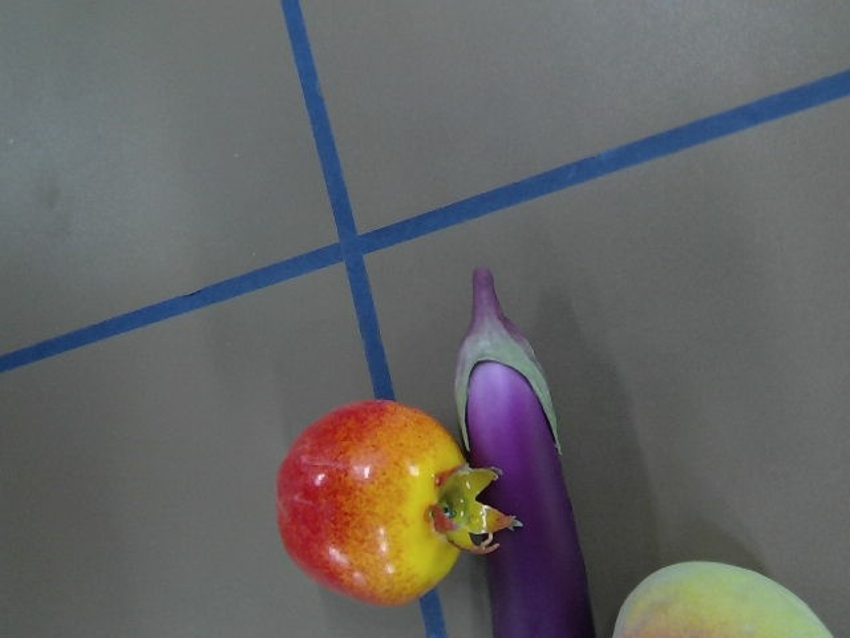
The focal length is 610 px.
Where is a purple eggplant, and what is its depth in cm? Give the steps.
Pixel: (506, 412)
Edges: (472, 463), (559, 449)
Apparent size = √((559 − 472)² + (463 − 449)²) = 88 px
Real size ≈ 3.6 cm
Distance from the camera = focal length × real size ÷ apparent size = 610 × 3.6 ÷ 88 = 25.0 cm
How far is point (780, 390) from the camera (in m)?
0.243
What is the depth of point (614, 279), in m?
0.264
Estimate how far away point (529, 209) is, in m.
0.277
